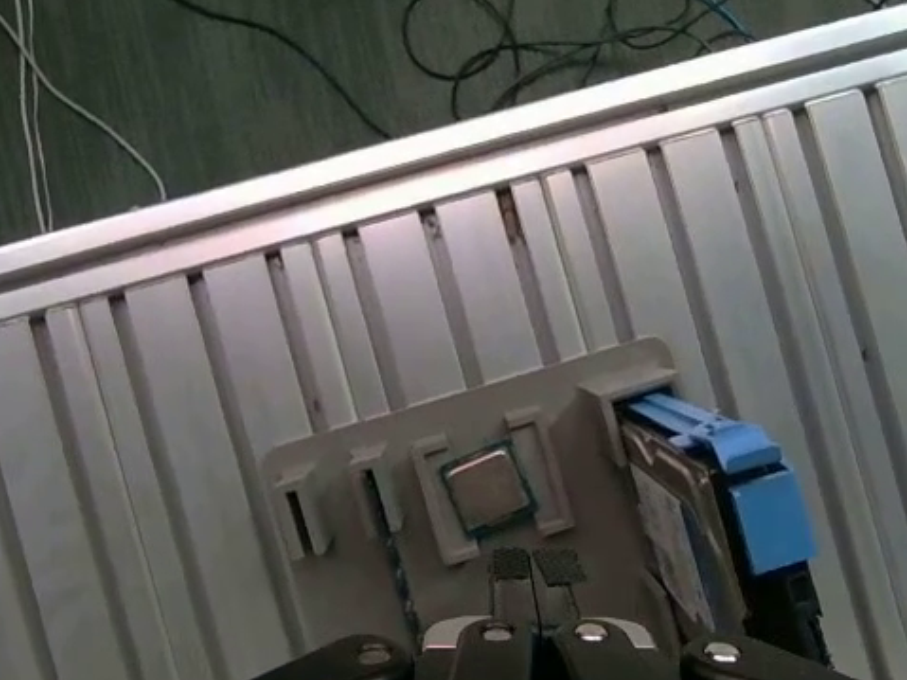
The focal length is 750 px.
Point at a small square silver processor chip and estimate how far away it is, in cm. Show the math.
Location: (489, 491)
Edge pixels: (473, 456), (503, 523)
Size in the image = √((503 − 473)² + (523 − 456)²) = 73 px
True size ≈ 3.5 cm
Depth = focal length × true size / size in the image = 750 × 3.5 / 73 = 36.0 cm
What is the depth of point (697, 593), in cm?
27.5
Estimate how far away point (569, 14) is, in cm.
124.6
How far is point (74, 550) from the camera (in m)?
0.366
